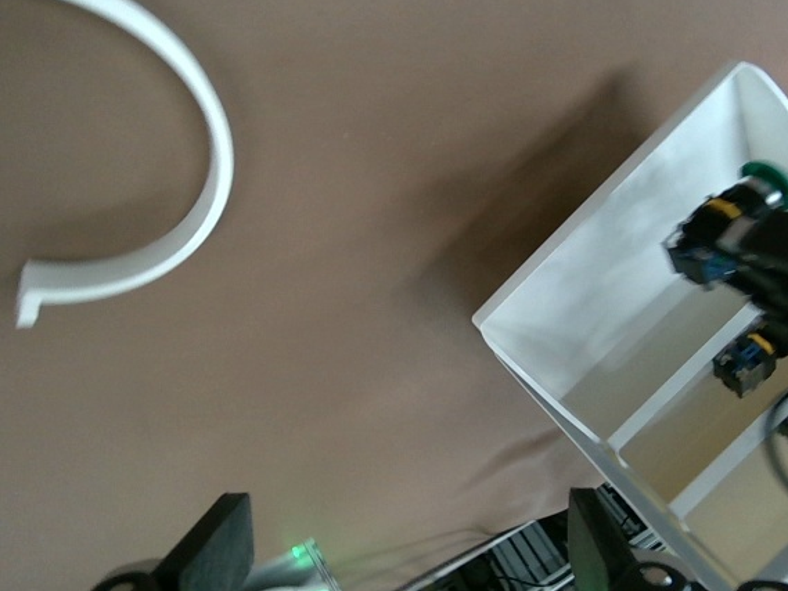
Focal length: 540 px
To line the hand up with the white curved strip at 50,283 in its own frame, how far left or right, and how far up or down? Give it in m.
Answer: left: 0.205, then up: 0.060
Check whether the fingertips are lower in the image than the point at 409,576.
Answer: no
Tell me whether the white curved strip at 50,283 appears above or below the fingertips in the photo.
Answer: above
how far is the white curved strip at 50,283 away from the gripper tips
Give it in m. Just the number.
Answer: 0.249
